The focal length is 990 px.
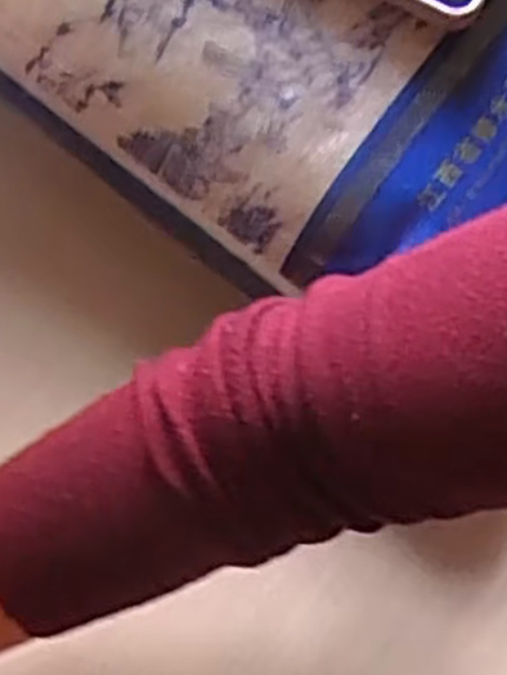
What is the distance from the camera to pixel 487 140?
368 millimetres

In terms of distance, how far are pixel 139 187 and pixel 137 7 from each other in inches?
3.10

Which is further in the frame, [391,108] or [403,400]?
[391,108]

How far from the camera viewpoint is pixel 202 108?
389 millimetres

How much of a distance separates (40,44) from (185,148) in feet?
0.273

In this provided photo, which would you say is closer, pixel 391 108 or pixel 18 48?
pixel 391 108

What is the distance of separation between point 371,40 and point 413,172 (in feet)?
0.181

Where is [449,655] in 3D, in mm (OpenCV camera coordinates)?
(80, 128, 416)

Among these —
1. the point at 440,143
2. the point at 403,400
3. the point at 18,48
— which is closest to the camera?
the point at 403,400

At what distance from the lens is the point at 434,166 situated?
0.367 m

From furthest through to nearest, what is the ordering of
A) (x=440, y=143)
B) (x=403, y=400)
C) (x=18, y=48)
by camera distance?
1. (x=18, y=48)
2. (x=440, y=143)
3. (x=403, y=400)

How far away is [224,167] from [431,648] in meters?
0.214

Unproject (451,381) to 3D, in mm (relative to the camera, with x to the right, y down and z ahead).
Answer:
(51, 11, 254)

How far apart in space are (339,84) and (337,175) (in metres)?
0.035

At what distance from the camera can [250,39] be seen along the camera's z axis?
1.248ft

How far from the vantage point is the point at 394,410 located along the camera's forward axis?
0.271 metres

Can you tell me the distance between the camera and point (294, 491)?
31.7 centimetres

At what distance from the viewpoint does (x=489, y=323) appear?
245mm

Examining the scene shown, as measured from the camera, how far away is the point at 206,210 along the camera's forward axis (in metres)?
0.408

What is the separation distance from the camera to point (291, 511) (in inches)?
12.83

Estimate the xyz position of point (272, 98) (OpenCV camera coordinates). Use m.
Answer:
(0.007, -0.094, 0.381)

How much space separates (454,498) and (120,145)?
0.213m
